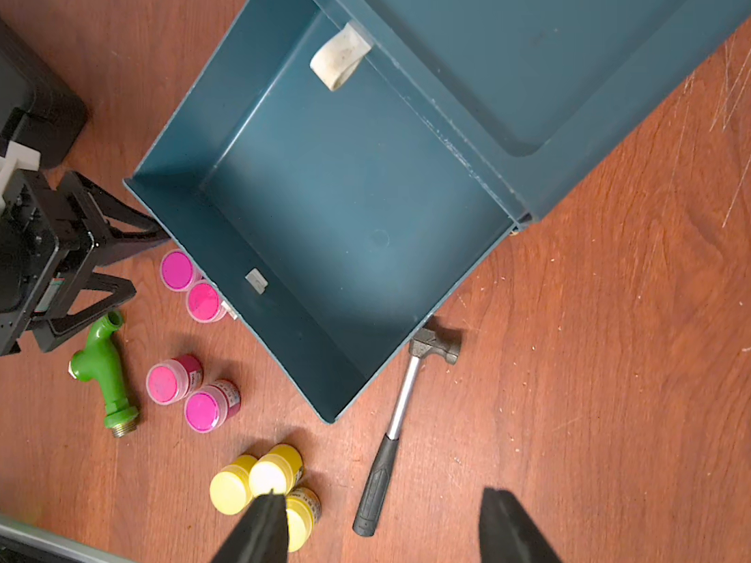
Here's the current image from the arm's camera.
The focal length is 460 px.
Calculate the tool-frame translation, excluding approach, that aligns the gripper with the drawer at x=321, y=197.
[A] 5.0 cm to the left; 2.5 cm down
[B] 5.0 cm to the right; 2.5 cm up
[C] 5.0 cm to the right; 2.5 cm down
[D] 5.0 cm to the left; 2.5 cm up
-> [A] 5.0 cm to the left; 2.5 cm down
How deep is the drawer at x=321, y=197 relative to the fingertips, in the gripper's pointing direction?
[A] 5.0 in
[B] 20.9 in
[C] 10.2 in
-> [C] 10.2 in
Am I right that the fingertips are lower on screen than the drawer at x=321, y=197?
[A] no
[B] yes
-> [B] yes
